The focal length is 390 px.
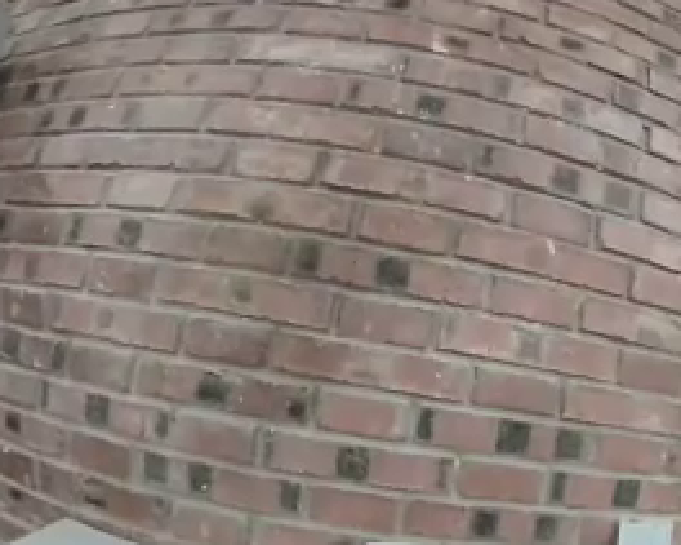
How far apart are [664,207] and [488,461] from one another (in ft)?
1.473

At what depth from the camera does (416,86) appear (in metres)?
0.541

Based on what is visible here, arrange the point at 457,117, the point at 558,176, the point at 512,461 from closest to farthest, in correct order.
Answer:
the point at 512,461 < the point at 558,176 < the point at 457,117

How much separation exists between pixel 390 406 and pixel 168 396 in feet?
0.942

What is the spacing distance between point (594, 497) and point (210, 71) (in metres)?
0.818

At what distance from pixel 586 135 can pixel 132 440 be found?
2.452ft

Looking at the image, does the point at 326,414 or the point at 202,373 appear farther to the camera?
the point at 202,373

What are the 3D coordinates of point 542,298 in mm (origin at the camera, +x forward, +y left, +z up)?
(446, -249, -24)

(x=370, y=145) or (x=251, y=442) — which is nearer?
(x=251, y=442)

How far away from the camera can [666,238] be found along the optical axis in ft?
1.418

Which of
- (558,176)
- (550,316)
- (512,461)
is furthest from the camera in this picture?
(558,176)

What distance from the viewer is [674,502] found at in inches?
13.37

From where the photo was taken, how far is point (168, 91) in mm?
609

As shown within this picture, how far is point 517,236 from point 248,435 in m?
0.420

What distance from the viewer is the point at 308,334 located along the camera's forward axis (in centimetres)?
48.7

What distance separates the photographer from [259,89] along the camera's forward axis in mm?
580

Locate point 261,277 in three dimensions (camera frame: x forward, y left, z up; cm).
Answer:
(51.4, 9.7, -0.5)

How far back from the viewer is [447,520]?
0.403m

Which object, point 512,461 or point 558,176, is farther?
point 558,176

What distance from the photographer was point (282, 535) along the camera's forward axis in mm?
436

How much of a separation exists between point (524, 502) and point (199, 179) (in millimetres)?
604

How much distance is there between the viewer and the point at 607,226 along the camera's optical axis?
0.451m

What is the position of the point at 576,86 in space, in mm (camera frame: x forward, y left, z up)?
(508, -322, 300)
